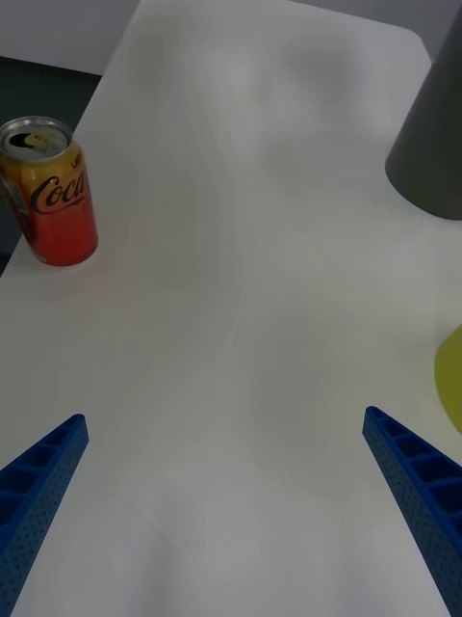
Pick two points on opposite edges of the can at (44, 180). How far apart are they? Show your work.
Physical span ≈ 13.2 cm
Endpoints: (33, 117), (60, 266)
Span in pixels = √((60 - 33)² + (266 - 117)²) = 151 px
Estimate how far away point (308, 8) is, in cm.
85.8
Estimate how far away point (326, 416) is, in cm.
34.6
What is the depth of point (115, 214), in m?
0.423
